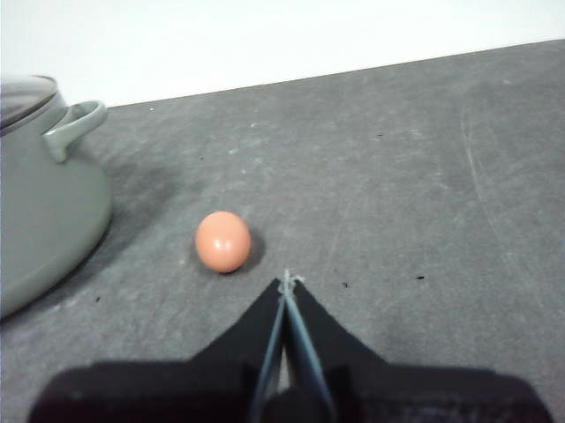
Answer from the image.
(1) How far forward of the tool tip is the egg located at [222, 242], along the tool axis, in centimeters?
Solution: 15.2
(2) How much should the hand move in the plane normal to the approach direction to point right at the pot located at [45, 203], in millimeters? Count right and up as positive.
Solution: [-181, -30]
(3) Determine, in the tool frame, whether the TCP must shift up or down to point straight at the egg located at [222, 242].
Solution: down
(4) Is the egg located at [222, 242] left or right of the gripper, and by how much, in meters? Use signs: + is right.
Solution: -0.049
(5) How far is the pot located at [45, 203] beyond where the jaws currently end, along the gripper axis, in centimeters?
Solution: 16.5
